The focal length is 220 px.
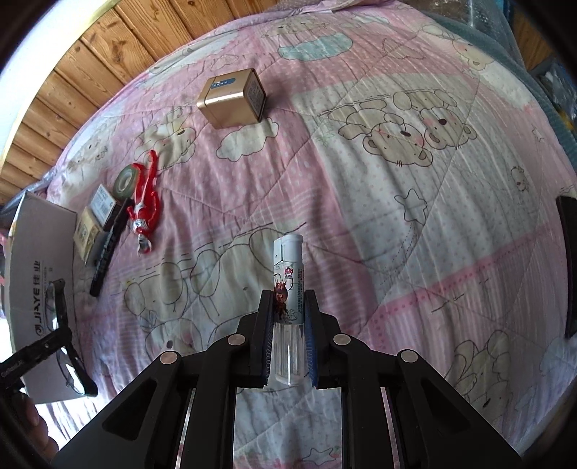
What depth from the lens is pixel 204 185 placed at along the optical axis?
0.20 metres

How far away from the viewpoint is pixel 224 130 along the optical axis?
0.21m

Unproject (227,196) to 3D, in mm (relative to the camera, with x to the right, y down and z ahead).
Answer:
(-51, -37, 186)

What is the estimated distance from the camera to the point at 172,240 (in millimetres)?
189

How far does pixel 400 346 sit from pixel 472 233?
0.11m

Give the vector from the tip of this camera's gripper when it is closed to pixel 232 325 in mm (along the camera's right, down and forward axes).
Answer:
(-42, 30, 29)

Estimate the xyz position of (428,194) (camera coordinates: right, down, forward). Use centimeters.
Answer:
(11.4, -3.5, 14.9)

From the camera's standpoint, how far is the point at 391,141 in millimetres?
166

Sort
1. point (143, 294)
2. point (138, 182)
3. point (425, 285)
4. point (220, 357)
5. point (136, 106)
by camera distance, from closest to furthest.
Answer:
point (220, 357) → point (425, 285) → point (143, 294) → point (138, 182) → point (136, 106)

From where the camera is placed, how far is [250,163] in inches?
7.47

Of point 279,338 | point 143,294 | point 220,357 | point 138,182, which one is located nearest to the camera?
point 220,357

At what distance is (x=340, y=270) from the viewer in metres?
0.15

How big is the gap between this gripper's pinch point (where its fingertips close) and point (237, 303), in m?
0.05

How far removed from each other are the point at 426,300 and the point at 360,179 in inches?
4.14

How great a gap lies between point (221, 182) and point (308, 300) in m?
0.14

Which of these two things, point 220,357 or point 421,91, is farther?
point 421,91

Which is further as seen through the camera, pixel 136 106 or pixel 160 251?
pixel 136 106

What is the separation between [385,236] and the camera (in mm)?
150

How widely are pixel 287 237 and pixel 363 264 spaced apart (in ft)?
0.21

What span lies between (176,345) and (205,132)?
21.8 cm

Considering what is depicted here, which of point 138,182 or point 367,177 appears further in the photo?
point 138,182

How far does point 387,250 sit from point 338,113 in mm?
135

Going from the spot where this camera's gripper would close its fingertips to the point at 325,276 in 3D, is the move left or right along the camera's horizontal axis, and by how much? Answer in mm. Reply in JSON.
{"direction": "right", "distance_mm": 27}

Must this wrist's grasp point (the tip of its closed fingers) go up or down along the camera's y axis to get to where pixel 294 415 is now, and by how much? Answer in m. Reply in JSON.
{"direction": "down", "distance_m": 0.099}

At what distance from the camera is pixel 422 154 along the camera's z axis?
15.7 cm

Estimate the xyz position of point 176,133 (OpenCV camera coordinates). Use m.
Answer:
(-0.134, -0.130, 0.227)

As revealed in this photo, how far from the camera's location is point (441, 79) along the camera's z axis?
0.558 ft
